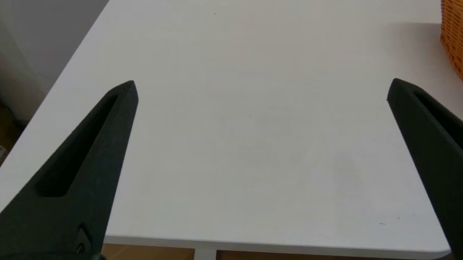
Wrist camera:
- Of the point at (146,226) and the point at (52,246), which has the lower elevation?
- Of the point at (146,226) and the point at (52,246), the point at (146,226) is lower.
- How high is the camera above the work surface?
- The lens's height over the work surface is 10.7 inches.
